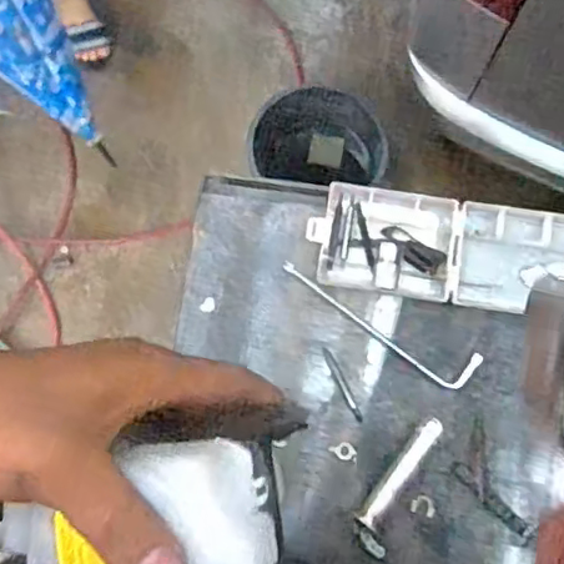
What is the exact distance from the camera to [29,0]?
3.284ft

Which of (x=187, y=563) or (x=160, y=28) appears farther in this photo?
(x=160, y=28)

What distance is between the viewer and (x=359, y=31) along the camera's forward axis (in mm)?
1594

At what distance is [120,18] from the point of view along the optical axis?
1626 millimetres

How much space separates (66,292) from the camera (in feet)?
4.924

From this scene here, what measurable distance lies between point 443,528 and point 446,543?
0.41 inches

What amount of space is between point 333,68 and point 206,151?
1.140ft

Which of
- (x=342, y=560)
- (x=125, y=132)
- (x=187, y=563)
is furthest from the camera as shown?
(x=125, y=132)

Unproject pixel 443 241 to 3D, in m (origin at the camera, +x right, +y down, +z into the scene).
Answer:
(0.135, -0.035, 0.597)

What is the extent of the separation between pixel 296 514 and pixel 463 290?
219 mm

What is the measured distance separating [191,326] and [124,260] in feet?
3.056

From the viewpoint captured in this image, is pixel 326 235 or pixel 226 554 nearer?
pixel 226 554

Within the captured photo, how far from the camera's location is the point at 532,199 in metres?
1.312

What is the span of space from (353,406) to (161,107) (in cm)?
112.6

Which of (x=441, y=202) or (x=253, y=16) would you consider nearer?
(x=441, y=202)

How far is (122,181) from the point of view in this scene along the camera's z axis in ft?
4.959

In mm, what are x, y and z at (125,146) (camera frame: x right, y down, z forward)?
(-335, -292, 1521)

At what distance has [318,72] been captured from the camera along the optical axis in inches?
62.23

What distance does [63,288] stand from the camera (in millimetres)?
1500

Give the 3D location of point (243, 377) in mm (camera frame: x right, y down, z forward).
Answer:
(-18, 45, 356)

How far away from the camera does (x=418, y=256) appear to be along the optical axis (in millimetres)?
588

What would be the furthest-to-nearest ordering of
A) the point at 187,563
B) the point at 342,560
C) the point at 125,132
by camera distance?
the point at 125,132 > the point at 342,560 > the point at 187,563

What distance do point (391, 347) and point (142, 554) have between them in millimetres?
348
